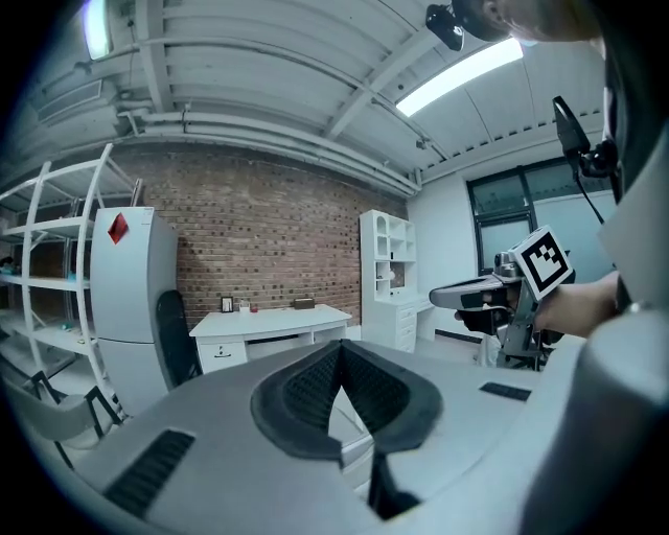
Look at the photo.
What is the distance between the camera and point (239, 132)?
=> The camera is 111.9 cm from point (239, 132).
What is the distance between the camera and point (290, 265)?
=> The camera is 163.8 cm from point (290, 265).
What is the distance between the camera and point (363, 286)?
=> The camera is 202.4 cm from point (363, 286).
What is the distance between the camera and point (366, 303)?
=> The camera is 196.3 cm from point (366, 303).
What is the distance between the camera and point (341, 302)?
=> The camera is 194.9 cm from point (341, 302).
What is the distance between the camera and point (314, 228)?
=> The camera is 180.0 cm from point (314, 228).
